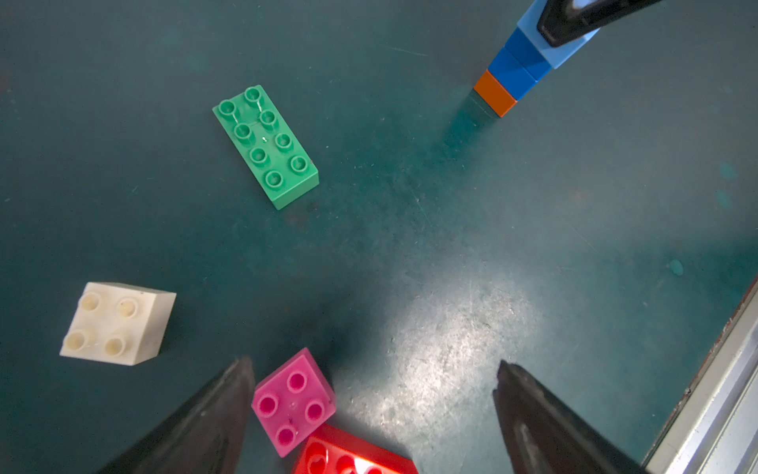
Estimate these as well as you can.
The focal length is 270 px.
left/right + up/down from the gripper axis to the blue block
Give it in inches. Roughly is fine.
4 to the right / 4 up
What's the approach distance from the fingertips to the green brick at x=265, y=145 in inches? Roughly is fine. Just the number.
4
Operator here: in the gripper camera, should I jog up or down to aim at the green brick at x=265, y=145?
up
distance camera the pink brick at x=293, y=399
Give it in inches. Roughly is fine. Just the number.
5
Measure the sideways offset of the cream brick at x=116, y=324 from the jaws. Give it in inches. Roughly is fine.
5 to the left
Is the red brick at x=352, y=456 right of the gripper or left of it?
left
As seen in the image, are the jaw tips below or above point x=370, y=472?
above
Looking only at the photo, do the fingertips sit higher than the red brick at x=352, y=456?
yes
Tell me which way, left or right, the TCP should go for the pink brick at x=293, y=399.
left
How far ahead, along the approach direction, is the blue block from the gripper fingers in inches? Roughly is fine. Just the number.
5
